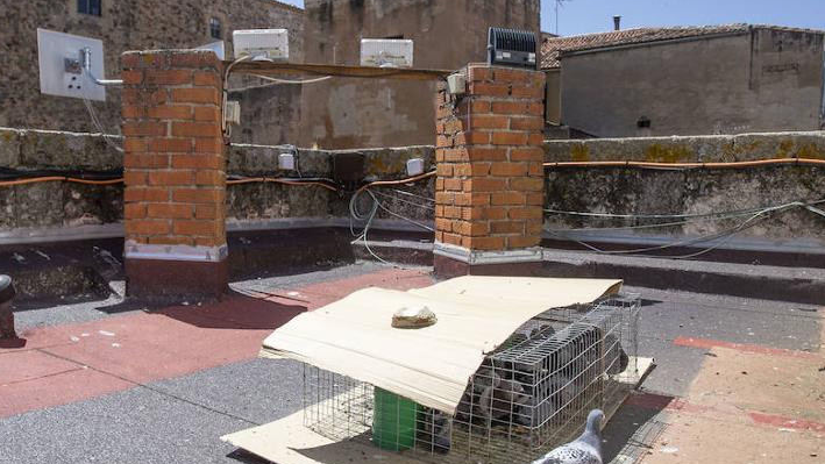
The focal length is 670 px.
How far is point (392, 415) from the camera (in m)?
2.887
